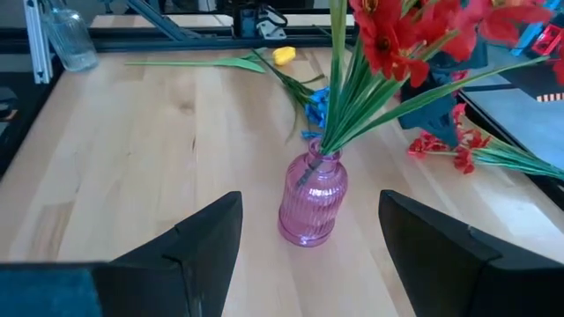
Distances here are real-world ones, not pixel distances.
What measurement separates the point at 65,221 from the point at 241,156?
0.724 feet

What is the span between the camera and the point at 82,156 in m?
0.385

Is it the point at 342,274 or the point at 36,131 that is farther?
the point at 36,131

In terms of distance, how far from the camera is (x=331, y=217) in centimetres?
29.2

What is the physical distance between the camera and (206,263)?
0.071 meters

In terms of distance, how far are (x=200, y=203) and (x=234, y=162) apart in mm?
78

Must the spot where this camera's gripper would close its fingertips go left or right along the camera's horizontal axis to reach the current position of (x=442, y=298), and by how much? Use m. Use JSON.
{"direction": "right", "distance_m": 0.029}

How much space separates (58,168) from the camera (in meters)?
0.369

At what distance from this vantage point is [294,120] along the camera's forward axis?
18.58 inches

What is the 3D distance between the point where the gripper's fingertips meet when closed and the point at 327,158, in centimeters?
13.8

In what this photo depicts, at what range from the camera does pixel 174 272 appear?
55 millimetres

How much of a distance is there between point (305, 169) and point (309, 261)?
0.114 meters

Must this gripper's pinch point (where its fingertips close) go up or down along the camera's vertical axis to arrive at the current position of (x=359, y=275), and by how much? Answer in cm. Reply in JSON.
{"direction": "down", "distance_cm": 10.8}

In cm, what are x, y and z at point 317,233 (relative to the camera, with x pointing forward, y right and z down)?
(30.6, 3.9, 8.3)

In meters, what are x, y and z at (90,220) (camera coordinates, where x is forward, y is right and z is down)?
(0.322, -0.218, 0.073)

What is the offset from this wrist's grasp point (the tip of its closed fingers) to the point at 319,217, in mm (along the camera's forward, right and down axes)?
(175, 28, 42)

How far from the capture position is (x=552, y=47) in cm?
255.3

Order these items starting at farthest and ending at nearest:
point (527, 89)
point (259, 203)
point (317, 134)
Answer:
1. point (527, 89)
2. point (317, 134)
3. point (259, 203)

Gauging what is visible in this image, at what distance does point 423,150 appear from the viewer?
0.442 m

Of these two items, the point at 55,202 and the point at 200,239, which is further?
the point at 55,202

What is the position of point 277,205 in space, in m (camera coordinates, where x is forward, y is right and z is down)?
(0.354, -0.005, 0.061)

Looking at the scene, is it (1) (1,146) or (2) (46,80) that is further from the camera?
(2) (46,80)

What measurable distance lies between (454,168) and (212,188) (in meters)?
0.353

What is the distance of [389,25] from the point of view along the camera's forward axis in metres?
0.137

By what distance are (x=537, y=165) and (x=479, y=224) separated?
157mm

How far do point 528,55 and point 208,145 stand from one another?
3517 millimetres

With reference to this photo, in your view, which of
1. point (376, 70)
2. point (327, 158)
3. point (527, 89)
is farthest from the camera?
point (527, 89)
